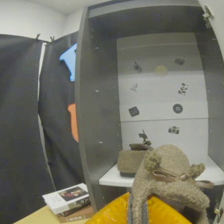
the spot at pixel (x=88, y=103) depth estimate (inches): 16.8
sensor-to-white shelf at (x=117, y=178) distance (inches): 15.8
real distance the spot at pixel (x=186, y=132) to the white shelf at (x=117, y=178) (inches): 13.1
